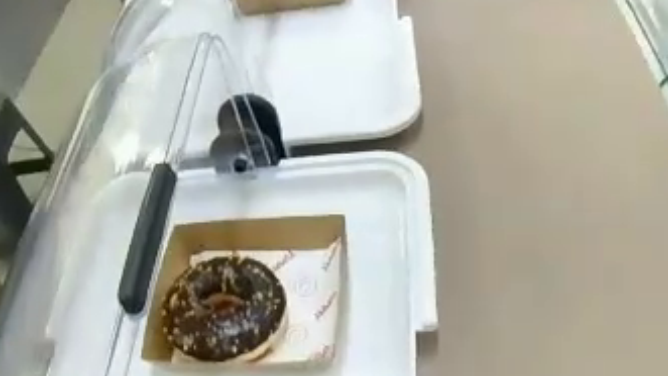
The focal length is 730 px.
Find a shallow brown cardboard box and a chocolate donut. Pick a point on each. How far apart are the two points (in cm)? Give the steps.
Shallow brown cardboard box: at (299, 233), depth ≈ 58.0 cm
Chocolate donut: at (223, 308), depth ≈ 53.8 cm
Offset across the image ≈ 8.1 cm
Depth offset = 58.0 − 53.8 = 4.2 cm
Straight-line distance = √(offset across the image² + depth offset²) = √(8.1² + 4.2²) = 9.1 cm
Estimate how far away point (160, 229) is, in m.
0.367
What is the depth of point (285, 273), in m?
0.574
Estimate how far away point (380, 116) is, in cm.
66.5
